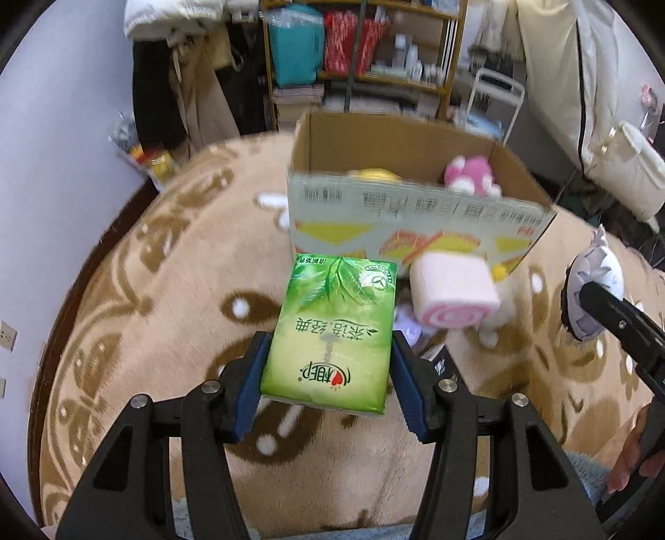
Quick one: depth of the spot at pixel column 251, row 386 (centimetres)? Depth: 8.4 cm.
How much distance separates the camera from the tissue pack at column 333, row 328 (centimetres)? Its depth is about 10.5 cm.
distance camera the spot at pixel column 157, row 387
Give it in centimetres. Around 18.4 cm.
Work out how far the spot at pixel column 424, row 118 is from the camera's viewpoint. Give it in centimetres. The spot at pixel column 424, row 118 sits about 87.6 cm away.
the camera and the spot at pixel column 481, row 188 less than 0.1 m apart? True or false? False.
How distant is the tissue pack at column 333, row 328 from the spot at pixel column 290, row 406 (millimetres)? It comes to 127 mm.
